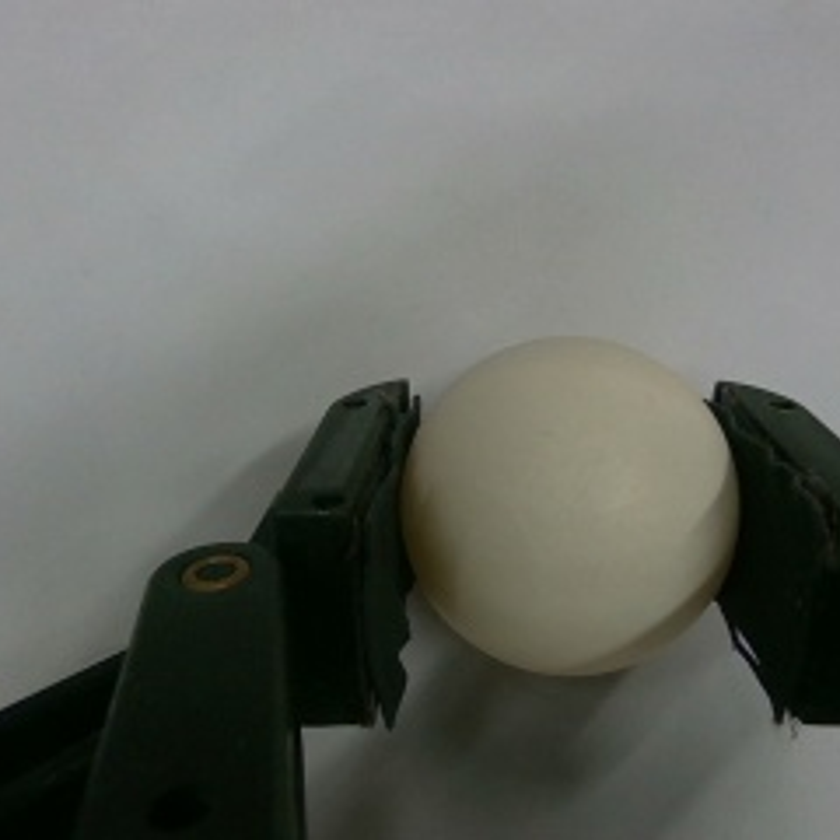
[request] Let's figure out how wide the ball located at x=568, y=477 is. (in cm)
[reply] around 3.3 centimeters
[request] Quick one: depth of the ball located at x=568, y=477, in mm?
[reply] around 67 millimeters
